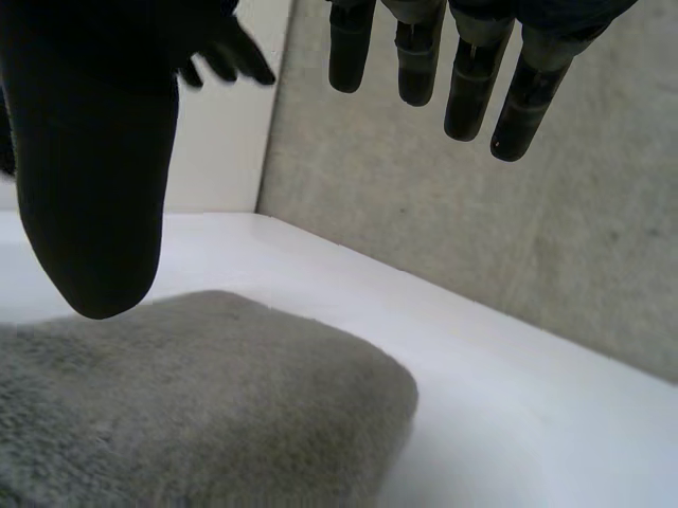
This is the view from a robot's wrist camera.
1. 200 centimetres: is the surface at (378, 183) farther than that from the camera?
No.
2. 50 centimetres: is the surface at (305, 202) farther than that from the camera?
Yes.
3. 120 centimetres: is the surface at (192, 161) farther than that from the camera?
No.
4. 100 centimetres: is the surface at (609, 213) farther than that from the camera?
No.
